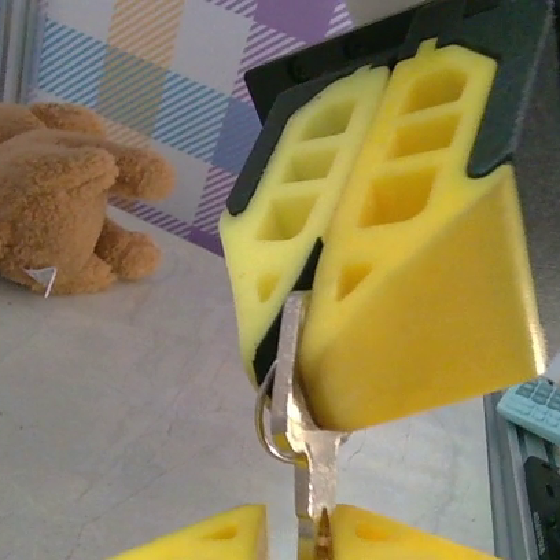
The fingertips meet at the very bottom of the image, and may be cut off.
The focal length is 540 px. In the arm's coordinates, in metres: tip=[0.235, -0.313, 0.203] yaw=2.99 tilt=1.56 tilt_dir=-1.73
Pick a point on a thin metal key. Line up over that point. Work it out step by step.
Thin metal key: pixel (312, 452)
Spot straight below the gripper: (294, 535)
Gap right in the image: about -0.005 m, ignoring height (the point only appears right of the landing spot because of the viewpoint)
Gap up in the image: about -0.007 m, ignoring height (the point only appears above the landing spot because of the viewpoint)
Image right, in the arm's axes = (cos(yaw), sin(yaw)) = (cos(2.99), sin(2.99)) = (-0.989, 0.151)
Image up, in the arm's axes = (-sin(yaw), cos(yaw)) = (-0.151, -0.989)
Move = gap right * image right + gap up * image up = -0.005 * (-0.989, 0.151) + (-0.007) * (-0.151, -0.989) = (0.006, 0.006) m
Goal = tip + move = (0.235, -0.313) + (0.006, 0.006) = (0.241, -0.307) m
Length of the move = sqrt(0.006^2 + 0.006^2) = 0.008 m
Already lined up (within 0.02 m)? 0.008 < 0.02, so yes
